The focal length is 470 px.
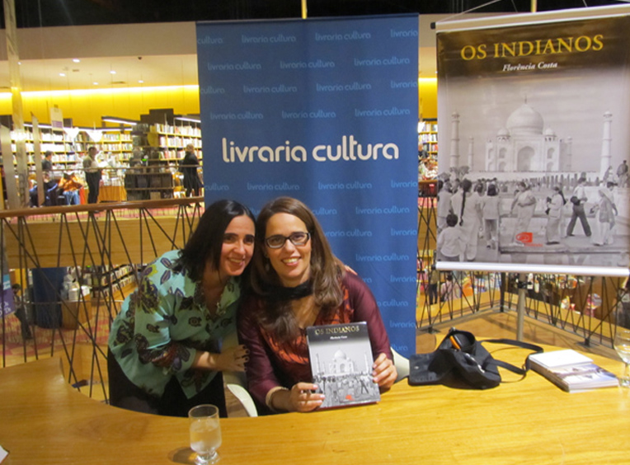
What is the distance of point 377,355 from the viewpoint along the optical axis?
5.84ft

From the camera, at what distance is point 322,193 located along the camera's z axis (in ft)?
7.39

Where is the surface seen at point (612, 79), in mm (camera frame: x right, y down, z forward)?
(1404, -722, 2236)

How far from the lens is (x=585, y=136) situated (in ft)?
7.47

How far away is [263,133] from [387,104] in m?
0.59

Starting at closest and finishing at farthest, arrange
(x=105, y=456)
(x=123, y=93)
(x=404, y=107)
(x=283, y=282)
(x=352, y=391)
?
(x=105, y=456) → (x=352, y=391) → (x=283, y=282) → (x=404, y=107) → (x=123, y=93)

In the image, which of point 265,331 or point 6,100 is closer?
point 265,331

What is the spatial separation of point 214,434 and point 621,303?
6112mm

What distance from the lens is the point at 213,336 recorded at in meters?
2.03

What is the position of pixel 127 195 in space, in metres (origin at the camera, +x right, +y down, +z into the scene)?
(-3.91, -0.77, 9.90)

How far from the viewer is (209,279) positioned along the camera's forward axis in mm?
1906

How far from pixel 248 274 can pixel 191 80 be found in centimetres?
1170

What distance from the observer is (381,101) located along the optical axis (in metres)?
2.19

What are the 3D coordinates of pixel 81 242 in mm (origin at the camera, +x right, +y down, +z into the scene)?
(-3510, 155, 7121)

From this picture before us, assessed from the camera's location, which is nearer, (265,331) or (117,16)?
(265,331)

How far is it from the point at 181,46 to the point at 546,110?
27.7 feet

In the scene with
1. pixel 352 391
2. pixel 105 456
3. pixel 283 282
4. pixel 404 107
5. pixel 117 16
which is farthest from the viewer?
pixel 117 16

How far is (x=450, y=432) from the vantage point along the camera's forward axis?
4.34 feet

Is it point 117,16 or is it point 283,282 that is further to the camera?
point 117,16

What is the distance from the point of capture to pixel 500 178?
7.85 ft

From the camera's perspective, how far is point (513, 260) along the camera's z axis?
2.45 m

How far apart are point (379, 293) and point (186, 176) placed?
758 centimetres

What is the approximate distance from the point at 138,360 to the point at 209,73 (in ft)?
4.31
